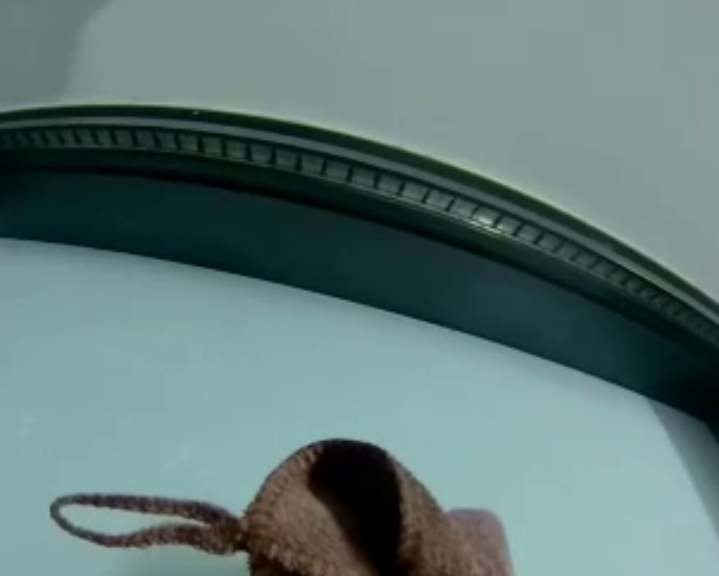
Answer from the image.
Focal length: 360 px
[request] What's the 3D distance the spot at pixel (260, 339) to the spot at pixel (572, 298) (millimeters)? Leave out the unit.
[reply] 219
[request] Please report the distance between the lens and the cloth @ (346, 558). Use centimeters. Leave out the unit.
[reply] 7.4
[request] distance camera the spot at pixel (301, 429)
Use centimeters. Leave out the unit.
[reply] 14.8
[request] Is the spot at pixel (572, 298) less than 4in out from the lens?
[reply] No.
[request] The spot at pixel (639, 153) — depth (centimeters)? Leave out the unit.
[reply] 27.9
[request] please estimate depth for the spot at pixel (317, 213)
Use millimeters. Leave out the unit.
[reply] 241
